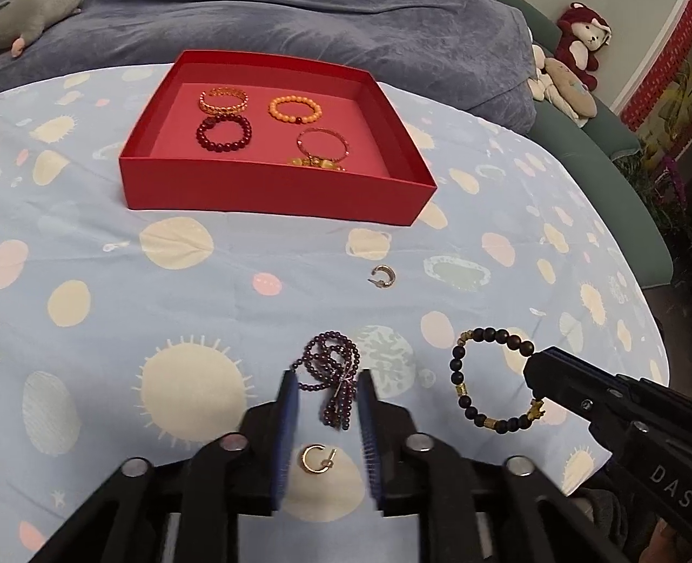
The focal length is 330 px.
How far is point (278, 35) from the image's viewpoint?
0.681 metres

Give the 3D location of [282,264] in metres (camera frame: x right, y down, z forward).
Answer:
(-0.043, -0.012, 0.225)

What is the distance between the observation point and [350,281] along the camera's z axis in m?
0.236

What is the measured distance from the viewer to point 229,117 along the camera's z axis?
0.988 ft

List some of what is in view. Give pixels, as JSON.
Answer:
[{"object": "purple bead strand", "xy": [334, 379]}, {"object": "gold hoop earring", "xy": [318, 459]}]

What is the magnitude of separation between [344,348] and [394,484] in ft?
0.449

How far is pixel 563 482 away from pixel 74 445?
345 mm

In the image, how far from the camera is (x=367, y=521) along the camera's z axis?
14.9 cm

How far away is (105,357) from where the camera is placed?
0.495 feet

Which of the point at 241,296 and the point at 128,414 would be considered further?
the point at 241,296

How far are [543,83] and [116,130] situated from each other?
1934 mm

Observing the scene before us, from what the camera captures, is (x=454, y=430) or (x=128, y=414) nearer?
(x=128, y=414)

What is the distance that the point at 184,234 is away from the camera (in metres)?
0.212

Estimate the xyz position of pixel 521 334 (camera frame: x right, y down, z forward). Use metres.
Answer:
(0.157, 0.046, 0.265)

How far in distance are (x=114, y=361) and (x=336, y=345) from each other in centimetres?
13.6

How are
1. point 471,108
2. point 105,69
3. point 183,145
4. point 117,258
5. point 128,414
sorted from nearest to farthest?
point 128,414, point 117,258, point 183,145, point 105,69, point 471,108

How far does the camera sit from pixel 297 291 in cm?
21.7

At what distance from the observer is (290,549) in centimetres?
12.9
